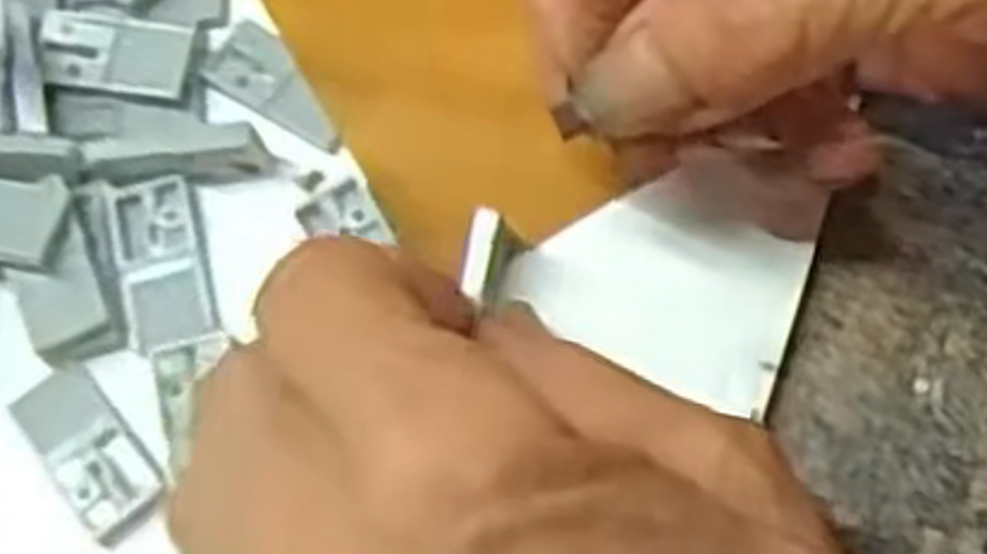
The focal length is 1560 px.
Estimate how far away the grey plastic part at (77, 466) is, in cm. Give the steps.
Endpoints: (38, 382), (143, 520)
Actual size ≈ 2.7 cm
Size in the image = √((143 - 38)² + (520 - 382)²) = 173 px
Depth = focal length × actual size / size in the image = 1560 × 2.7 / 173 = 24.3 cm
